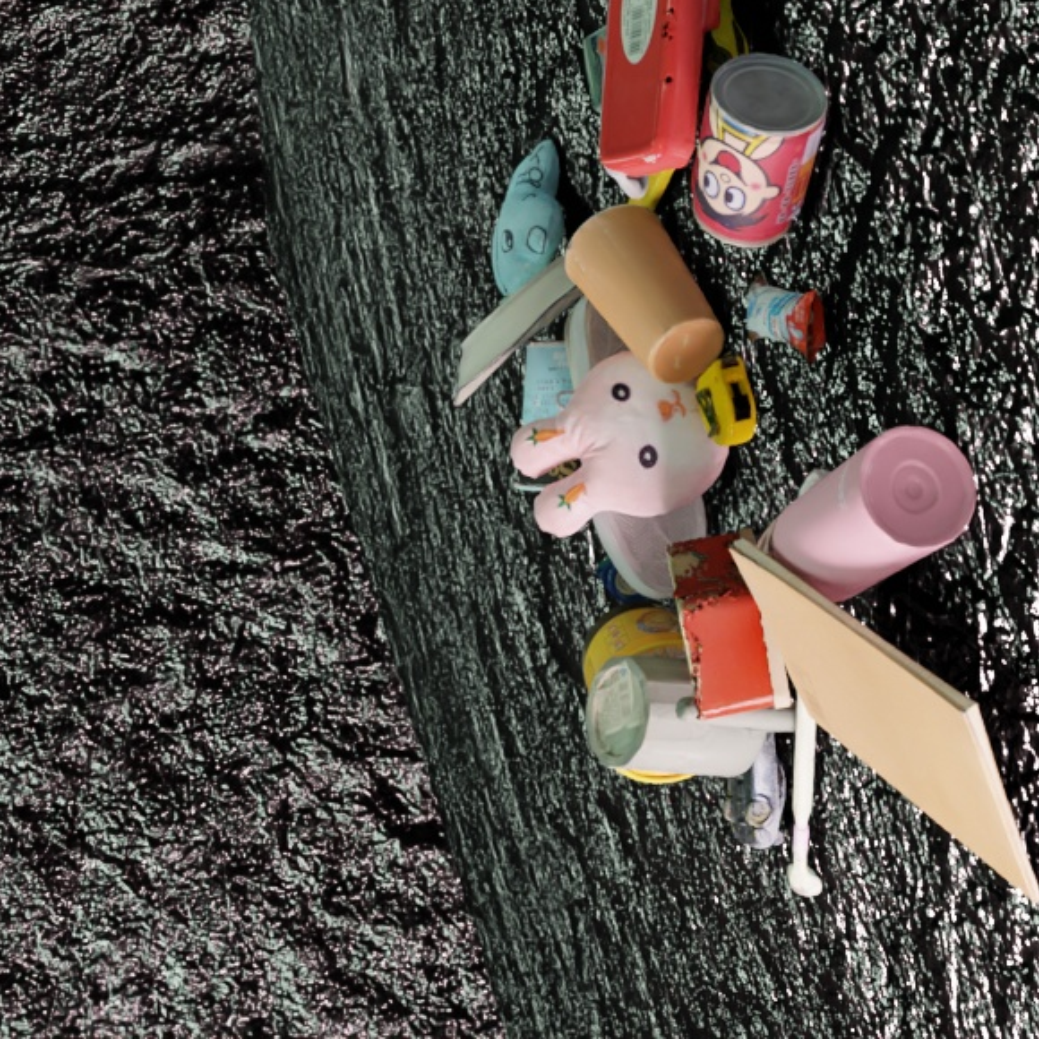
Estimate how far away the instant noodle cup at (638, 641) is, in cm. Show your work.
Edge pixels: (637, 604), (641, 784)
Physical size across the view: about 14.1 cm
Apparent size = sqrt((641 - 637)^2 + (784 - 604)^2) = 180 px
Focal length: about 1640 px
Distance = focal length * physical size / apparent size = 1640 * 14.1 / 180 = 128.5 cm
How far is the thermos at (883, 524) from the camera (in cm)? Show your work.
Edge pixels: (787, 568), (963, 453)
Physical size across the view: about 11.8 cm
Apparent size = sqrt((963 - 787)^2 + (568 - 453)^2) = 210 px
Distance = focal length * physical size / apparent size = 1640 * 11.8 / 210 = 92.2 cm
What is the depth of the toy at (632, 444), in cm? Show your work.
Edge pixels: (537, 527), (728, 449)
Physical size across the view: about 14.8 cm
Apparent size = sqrt((728 - 537)^2 + (527 - 449)^2) = 206 px
Distance = focal length * physical size / apparent size = 1640 * 14.8 / 206 = 117.8 cm
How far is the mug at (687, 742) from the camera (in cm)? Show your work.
Edge pixels: (585, 707), (793, 728)
Physical size across the view: about 14.7 cm
Apparent size = sqrt((793 - 585)^2 + (728 - 707)^2) = 209 px
Distance = focal length * physical size / apparent size = 1640 * 14.7 / 209 = 115.3 cm
